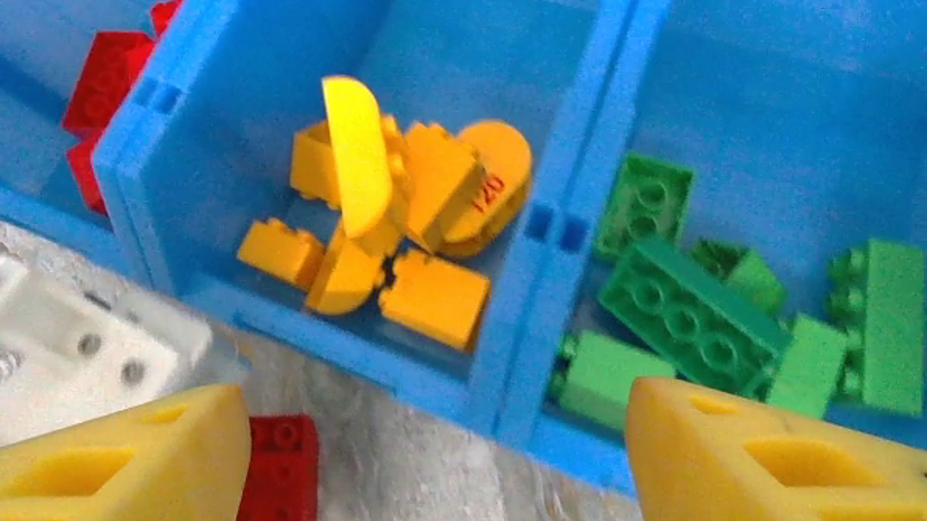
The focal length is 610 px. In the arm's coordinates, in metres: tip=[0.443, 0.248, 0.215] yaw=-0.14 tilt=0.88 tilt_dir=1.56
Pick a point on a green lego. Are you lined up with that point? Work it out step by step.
Green lego: at (876, 293)
Spot straight below the gripper: (494, 435)
Error right in the image ≈ 0.147 m
Error up in the image ≈ 0.047 m
Image right, in the arm's axes = (cos(yaw), sin(yaw)) = (cos(-0.14), sin(-0.14)) = (0.990, -0.140)
Image up, in the arm's axes = (-sin(yaw), cos(yaw)) = (0.140, 0.990)
Move = error right × image right + error up × image up = 0.147 × (0.990, -0.140) + 0.047 × (0.140, 0.990) = (0.152, 0.026) m
Goal = tip + move = (0.443, 0.248) + (0.152, 0.026) = (0.595, 0.274) m
Length of the move = √(0.152² + 0.026²) = 0.154 m
Lined up (within 0.02 m)? 0.154 ≥ 0.02, so no
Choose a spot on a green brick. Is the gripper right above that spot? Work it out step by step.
Green brick: at (590, 389)
Spot straight below the gripper: (494, 435)
Error right in the image ≈ 0.036 m
Error up in the image ≈ 0.016 m
Image right, in the arm's axes = (cos(yaw), sin(yaw)) = (cos(-0.14), sin(-0.14)) = (0.990, -0.140)
Image up, in the arm's axes = (-sin(yaw), cos(yaw)) = (0.140, 0.990)
Move = error right × image right + error up × image up = 0.036 × (0.990, -0.140) + 0.016 × (0.140, 0.990) = (0.038, 0.011) m
Goal = tip + move = (0.443, 0.248) + (0.038, 0.011) = (0.481, 0.259) m
Length of the move = √(0.038² + 0.011²) = 0.040 m
Lined up (within 0.02 m)? 0.040 ≥ 0.02, so no
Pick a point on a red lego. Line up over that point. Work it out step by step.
Red lego: at (279, 507)
Spot straight below the gripper: (494, 435)
Error right in the image ≈ -0.094 m
Error up in the image ≈ -0.025 m
Image right, in the arm's axes = (cos(yaw), sin(yaw)) = (cos(-0.14), sin(-0.14)) = (0.990, -0.140)
Image up, in the arm's axes = (-sin(yaw), cos(yaw)) = (0.140, 0.990)
Move = error right × image right + error up × image up = -0.094 × (0.990, -0.140) + (-0.025) × (0.140, 0.990) = (-0.097, -0.012) m
Goal = tip + move = (0.443, 0.248) + (-0.097, -0.012) = (0.346, 0.236) m
Length of the move = √((-0.097)² + (-0.012)²) = 0.098 m
Already lined up (within 0.02 m)? 0.098 ≥ 0.02, so no
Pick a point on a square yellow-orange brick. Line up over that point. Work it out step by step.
Square yellow-orange brick: at (437, 297)
Spot straight below the gripper: (494, 435)
Error right in the image ≈ -0.023 m
Error up in the image ≈ 0.055 m
Image right, in the arm's axes = (cos(yaw), sin(yaw)) = (cos(-0.14), sin(-0.14)) = (0.990, -0.140)
Image up, in the arm's axes = (-sin(yaw), cos(yaw)) = (0.140, 0.990)
Move = error right × image right + error up × image up = -0.023 × (0.990, -0.140) + 0.055 × (0.140, 0.990) = (-0.015, 0.058) m
Goal = tip + move = (0.443, 0.248) + (-0.015, 0.058) = (0.428, 0.306) m
Length of the move = √((-0.015)² + 0.058²) = 0.060 m
Already lined up (within 0.02 m)? 0.060 ≥ 0.02, so no
